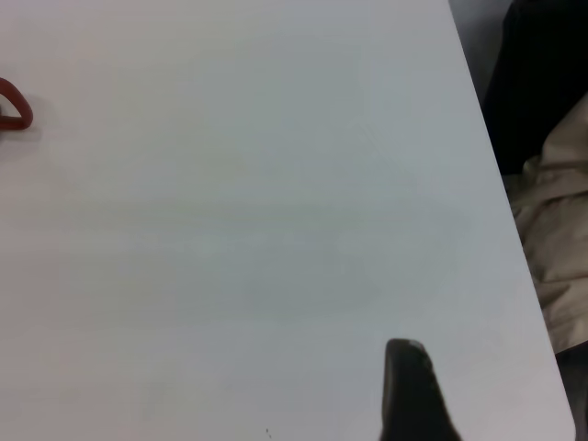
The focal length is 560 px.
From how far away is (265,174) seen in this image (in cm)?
53.2

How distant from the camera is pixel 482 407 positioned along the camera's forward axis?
438 millimetres

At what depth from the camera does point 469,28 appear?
0.956m

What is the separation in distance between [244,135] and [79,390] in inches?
10.82

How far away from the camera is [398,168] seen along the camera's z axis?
54.8cm

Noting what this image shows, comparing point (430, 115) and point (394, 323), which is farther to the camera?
point (430, 115)

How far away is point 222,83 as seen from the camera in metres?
0.585

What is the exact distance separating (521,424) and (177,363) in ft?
0.882

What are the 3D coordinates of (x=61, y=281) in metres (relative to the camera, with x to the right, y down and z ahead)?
(-0.186, 0.046, 0.460)

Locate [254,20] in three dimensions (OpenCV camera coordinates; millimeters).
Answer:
(-38, -232, 636)

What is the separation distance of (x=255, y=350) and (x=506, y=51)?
2.186 ft

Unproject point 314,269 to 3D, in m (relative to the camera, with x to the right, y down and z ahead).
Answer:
(0.022, 0.039, 0.485)

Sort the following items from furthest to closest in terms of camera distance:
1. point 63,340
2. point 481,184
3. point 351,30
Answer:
point 351,30 → point 481,184 → point 63,340

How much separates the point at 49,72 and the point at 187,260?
25.9 centimetres

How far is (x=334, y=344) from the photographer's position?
1.486ft

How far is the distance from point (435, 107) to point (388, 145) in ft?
0.252

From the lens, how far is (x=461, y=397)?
0.440m

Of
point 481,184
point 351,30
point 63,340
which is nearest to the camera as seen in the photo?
point 63,340

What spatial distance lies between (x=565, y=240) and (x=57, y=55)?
2.335ft

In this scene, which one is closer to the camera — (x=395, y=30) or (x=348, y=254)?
(x=348, y=254)

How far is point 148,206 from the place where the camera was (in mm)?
503

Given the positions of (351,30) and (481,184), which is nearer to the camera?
(481,184)

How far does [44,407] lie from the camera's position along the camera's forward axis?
0.410 meters
